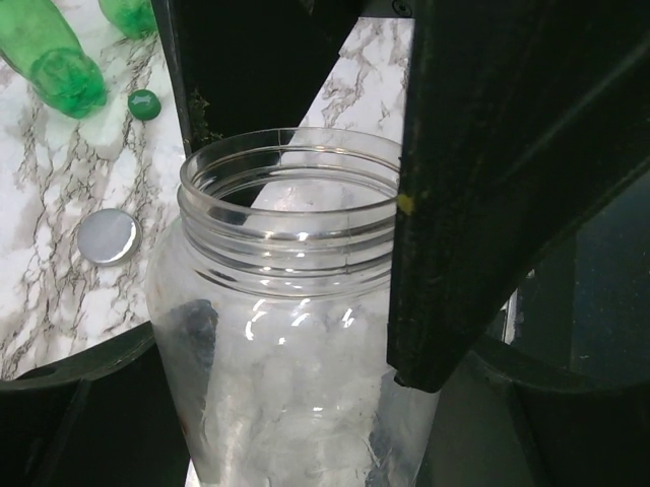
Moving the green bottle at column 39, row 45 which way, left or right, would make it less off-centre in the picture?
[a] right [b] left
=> a
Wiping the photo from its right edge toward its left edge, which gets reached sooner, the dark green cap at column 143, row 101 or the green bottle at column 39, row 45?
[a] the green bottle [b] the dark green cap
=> b
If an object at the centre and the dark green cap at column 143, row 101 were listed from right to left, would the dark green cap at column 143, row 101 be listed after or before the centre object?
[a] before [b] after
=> b
